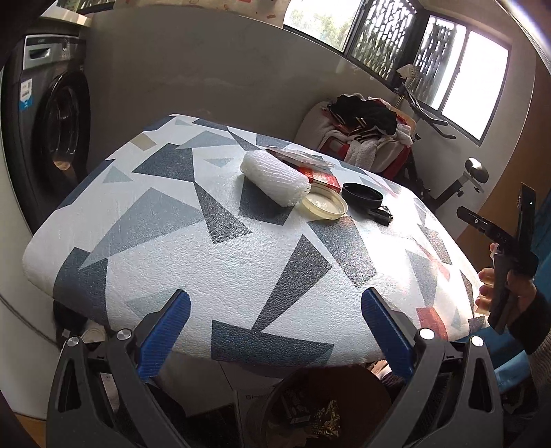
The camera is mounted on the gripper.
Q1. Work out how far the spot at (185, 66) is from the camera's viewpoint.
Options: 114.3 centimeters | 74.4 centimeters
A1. 74.4 centimeters

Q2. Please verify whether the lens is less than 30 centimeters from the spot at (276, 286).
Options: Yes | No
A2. Yes

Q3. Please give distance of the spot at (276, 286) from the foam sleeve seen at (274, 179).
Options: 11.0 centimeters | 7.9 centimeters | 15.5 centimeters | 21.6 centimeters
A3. 15.5 centimeters

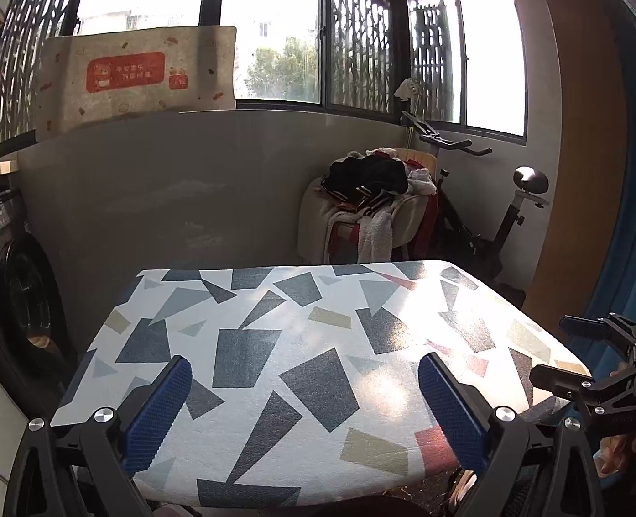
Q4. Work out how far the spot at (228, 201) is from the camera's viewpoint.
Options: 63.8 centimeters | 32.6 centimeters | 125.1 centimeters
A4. 125.1 centimeters

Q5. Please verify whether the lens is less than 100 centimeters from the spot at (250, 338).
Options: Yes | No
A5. Yes

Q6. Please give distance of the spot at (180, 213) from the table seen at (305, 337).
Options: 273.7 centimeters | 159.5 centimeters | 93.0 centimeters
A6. 93.0 centimeters

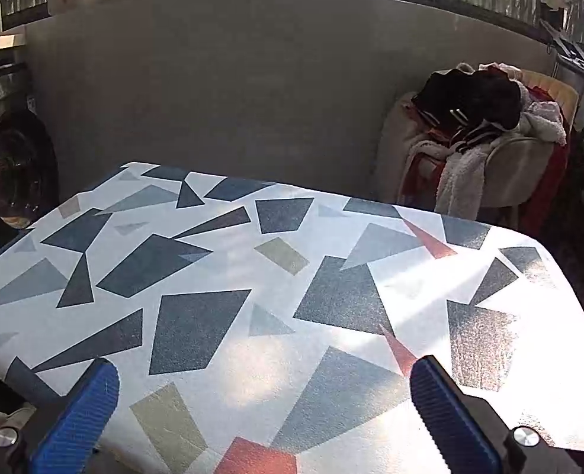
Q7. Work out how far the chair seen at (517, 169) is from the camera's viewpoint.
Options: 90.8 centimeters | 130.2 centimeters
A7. 90.8 centimeters

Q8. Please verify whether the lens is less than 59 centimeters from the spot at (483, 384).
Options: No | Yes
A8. Yes

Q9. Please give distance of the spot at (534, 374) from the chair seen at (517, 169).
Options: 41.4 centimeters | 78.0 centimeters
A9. 78.0 centimeters

